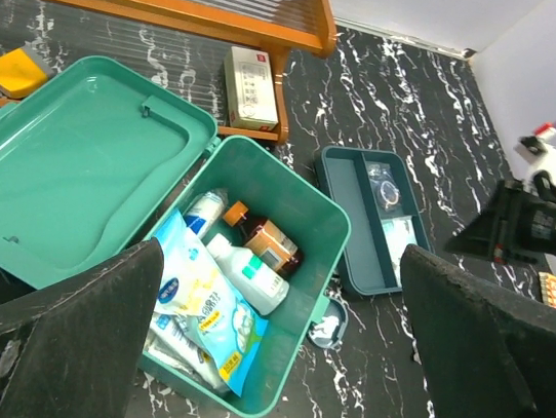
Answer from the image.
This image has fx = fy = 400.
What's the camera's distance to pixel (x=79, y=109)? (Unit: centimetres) 38.4
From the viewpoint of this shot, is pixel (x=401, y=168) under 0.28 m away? nope
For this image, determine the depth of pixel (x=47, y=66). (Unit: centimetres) 43.6
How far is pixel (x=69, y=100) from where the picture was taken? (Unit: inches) 15.2
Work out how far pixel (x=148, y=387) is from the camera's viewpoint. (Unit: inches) 15.3
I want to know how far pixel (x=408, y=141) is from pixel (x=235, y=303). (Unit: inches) 18.2
